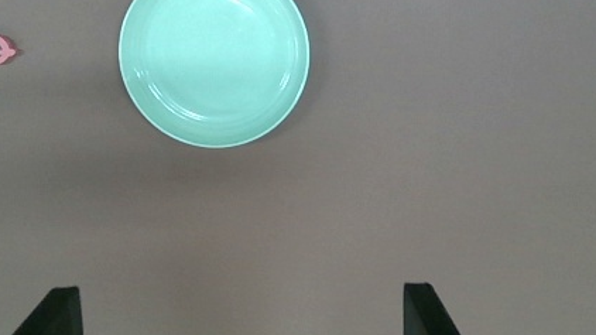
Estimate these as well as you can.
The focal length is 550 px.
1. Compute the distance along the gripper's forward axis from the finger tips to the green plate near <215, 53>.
About 43.6 cm, forward only.
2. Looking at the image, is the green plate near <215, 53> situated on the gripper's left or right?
Left for the green plate near <215, 53>.
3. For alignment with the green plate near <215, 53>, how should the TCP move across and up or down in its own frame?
It's 5.3 cm left and 5.6 cm up in the gripper's frame.
